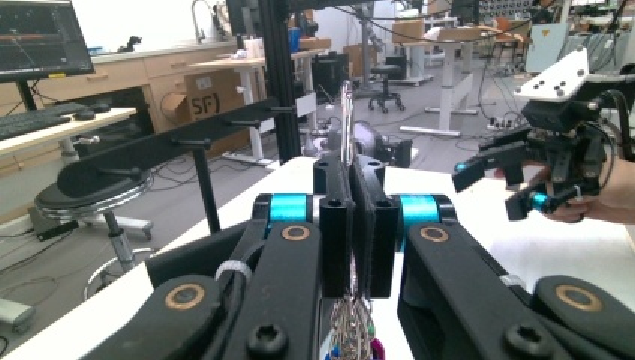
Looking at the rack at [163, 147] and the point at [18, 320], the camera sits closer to the rack at [163, 147].
